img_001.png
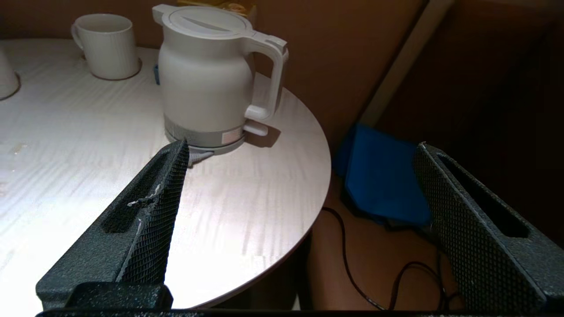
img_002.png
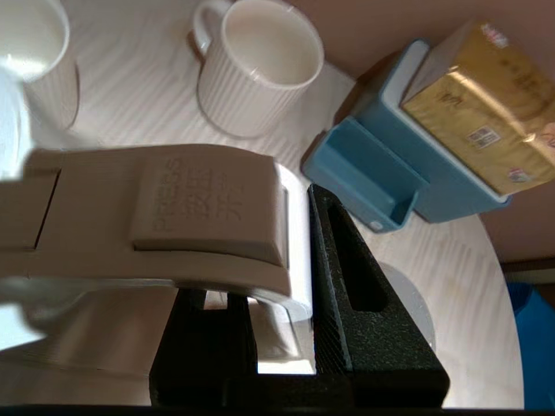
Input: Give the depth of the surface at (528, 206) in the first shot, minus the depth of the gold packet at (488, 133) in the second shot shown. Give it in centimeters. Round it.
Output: 29
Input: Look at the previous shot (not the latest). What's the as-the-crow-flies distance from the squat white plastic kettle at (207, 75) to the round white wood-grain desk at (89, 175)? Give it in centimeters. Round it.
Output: 22
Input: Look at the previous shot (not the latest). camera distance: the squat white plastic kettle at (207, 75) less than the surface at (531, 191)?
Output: Yes.
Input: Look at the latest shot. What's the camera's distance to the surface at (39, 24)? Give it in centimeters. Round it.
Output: 26
